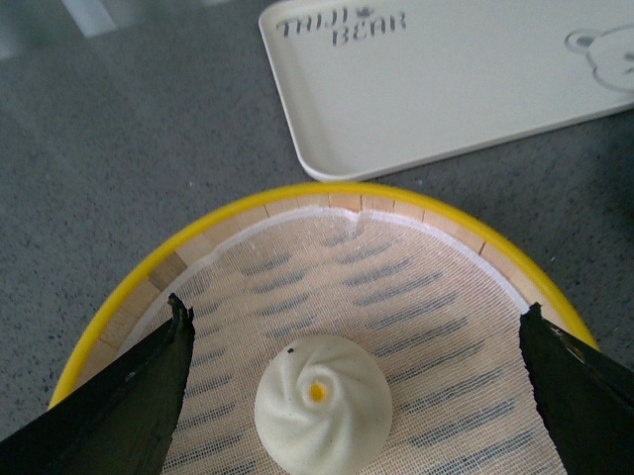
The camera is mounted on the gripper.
(1) Is the distance from the camera to the yellow-rimmed wooden steamer basket at 150,287 smaller than the distance from the camera to the white pleated bun at 319,402?
(1) No
(2) Yes
Solution: (1)
(2) Can you measure the yellow-rimmed wooden steamer basket at 150,287 to the white pleated bun at 319,402?
(1) 7.4 centimeters
(2) 10.4 centimeters
Solution: (2)
(3) Depth check: is the spot at pixel 16,352 in front of the cream tray at 466,89 from the camera's point of view?
(1) No
(2) Yes
Solution: (2)
(4) What's the distance from my viewpoint to the spot at pixel 511,153?
(1) 28.7 centimeters
(2) 52.1 centimeters
Solution: (1)
(5) Say the depth of the spot at pixel 327,136.
(1) 66.7 centimeters
(2) 31.8 centimeters
(3) 140.2 centimeters
(4) 15.1 centimeters
Solution: (2)
